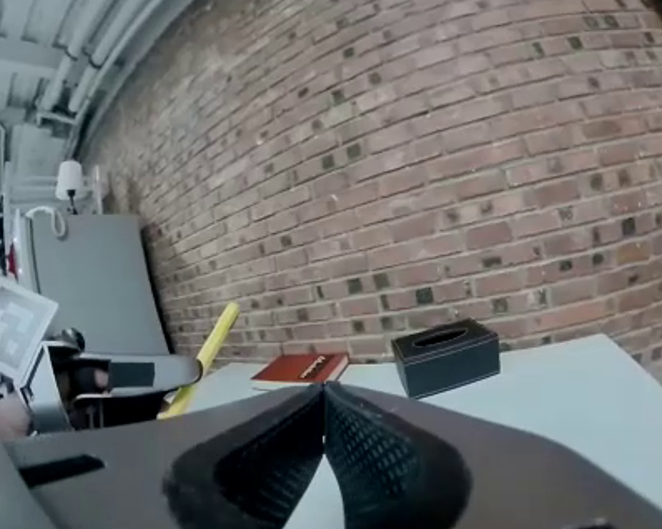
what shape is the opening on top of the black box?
A long oval
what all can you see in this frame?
A red book, a black box with a slot on top, a long yellow object, a white table, a brick wall, a grey panel, a white lamp, ceiling pipes and the gripper fingers.
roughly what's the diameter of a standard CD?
A standard CD is 12 cm across.
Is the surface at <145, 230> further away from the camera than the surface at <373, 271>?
yes
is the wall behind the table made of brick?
Yes, it's a brick wall.
